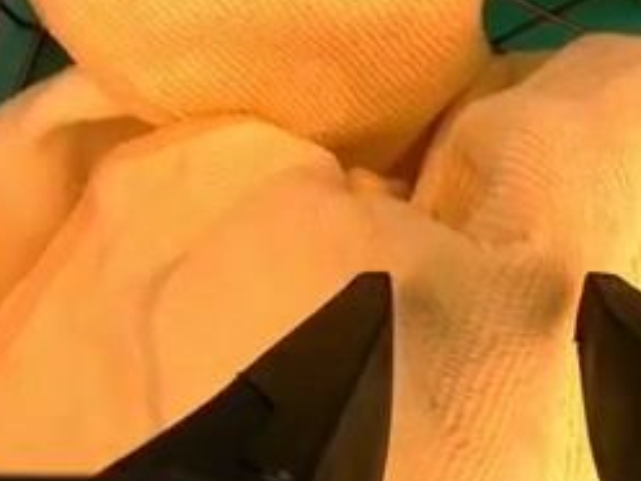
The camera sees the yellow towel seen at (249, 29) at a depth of 6.0 inches.
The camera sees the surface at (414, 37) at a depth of 6.0 inches.
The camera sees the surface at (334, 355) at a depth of 3.2 inches.
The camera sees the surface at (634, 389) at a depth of 3.2 inches.
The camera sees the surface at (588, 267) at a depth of 4.8 inches.
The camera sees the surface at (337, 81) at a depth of 6.2 inches.
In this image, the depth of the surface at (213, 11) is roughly 5.9 inches.
